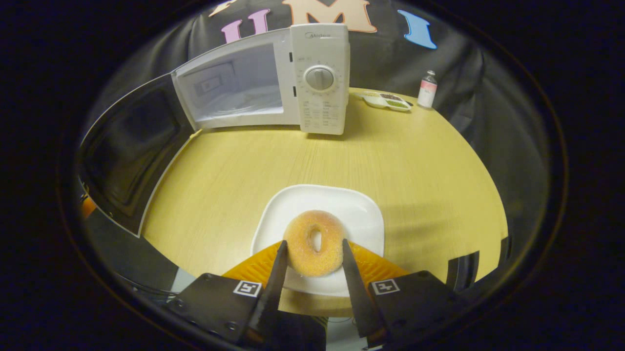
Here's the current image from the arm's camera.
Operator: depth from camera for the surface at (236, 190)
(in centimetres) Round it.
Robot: approximately 21cm
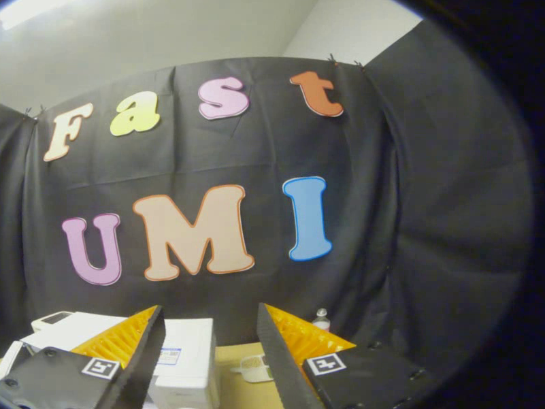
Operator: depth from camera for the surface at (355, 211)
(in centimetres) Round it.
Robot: approximately 74cm
